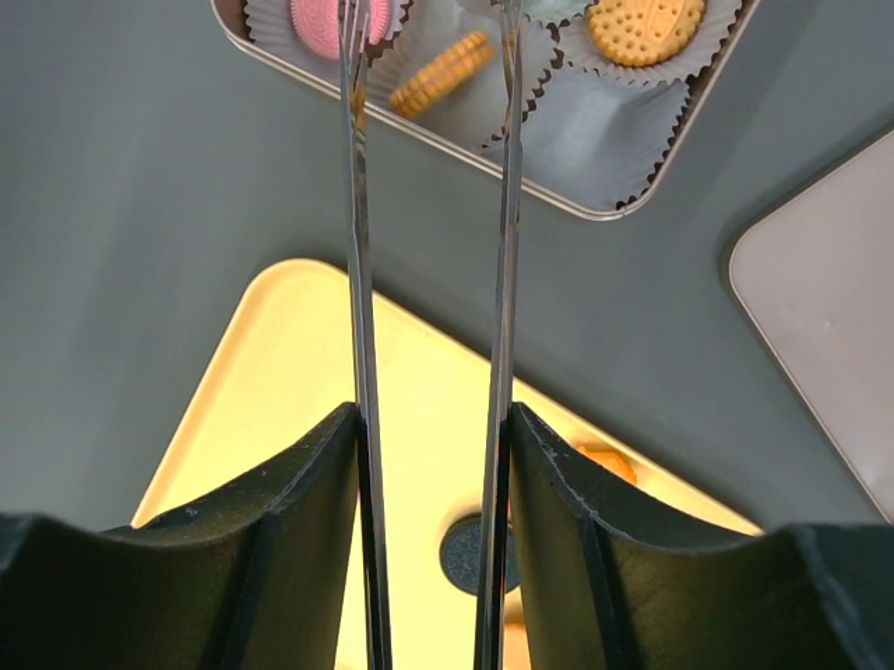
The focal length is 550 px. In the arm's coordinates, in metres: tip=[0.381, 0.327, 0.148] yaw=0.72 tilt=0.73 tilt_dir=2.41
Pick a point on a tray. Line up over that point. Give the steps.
Tray: pixel (281, 370)
Going straight down, the gripper lands at: (463, 344)
Offset right in the image ≈ -0.096 m
Offset up in the image ≈ -0.018 m
Image right, in the arm's axes = (cos(yaw), sin(yaw)) = (cos(0.72), sin(0.72)) = (0.752, 0.659)
Image up, in the arm's axes = (-sin(yaw), cos(yaw)) = (-0.659, 0.752)
Move = offset right × image right + offset up × image up = -0.096 × (0.752, 0.659) + (-0.018) × (-0.659, 0.752) = (-0.060, -0.077) m
Goal = tip + move = (0.381, 0.327) + (-0.060, -0.077) = (0.321, 0.250) m
Distance to move = √((-0.060)² + (-0.077)²) = 0.098 m
Lined up before moving (within 0.02 m)? 0.098 ≥ 0.02, so no
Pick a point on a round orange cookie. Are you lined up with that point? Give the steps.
Round orange cookie: pixel (637, 34)
Going straight down, the gripper lands at: (463, 344)
Offset right in the image ≈ 0.072 m
Offset up in the image ≈ 0.135 m
Image right, in the arm's axes = (cos(yaw), sin(yaw)) = (cos(0.72), sin(0.72)) = (0.752, 0.659)
Image up, in the arm's axes = (-sin(yaw), cos(yaw)) = (-0.659, 0.752)
Move = offset right × image right + offset up × image up = 0.072 × (0.752, 0.659) + 0.135 × (-0.659, 0.752) = (-0.035, 0.149) m
Goal = tip + move = (0.381, 0.327) + (-0.035, 0.149) = (0.346, 0.476) m
Distance to move = √((-0.035)² + 0.149²) = 0.153 m
Lined up (within 0.02 m)? 0.153 ≥ 0.02, so no
